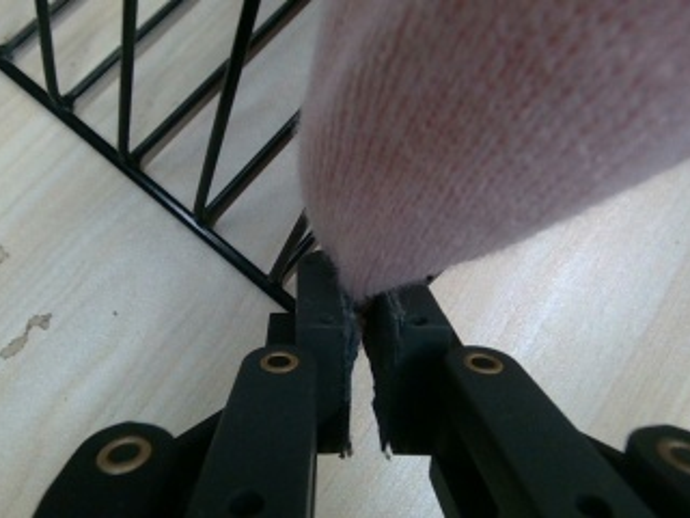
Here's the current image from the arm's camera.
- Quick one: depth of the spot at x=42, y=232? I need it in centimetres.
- 14.6 cm
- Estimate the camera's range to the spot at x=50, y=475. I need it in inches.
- 5.2 in
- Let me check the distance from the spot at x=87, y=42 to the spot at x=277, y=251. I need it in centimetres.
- 10.6 cm
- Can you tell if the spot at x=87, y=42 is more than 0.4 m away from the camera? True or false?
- false
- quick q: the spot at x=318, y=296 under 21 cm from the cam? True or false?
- true
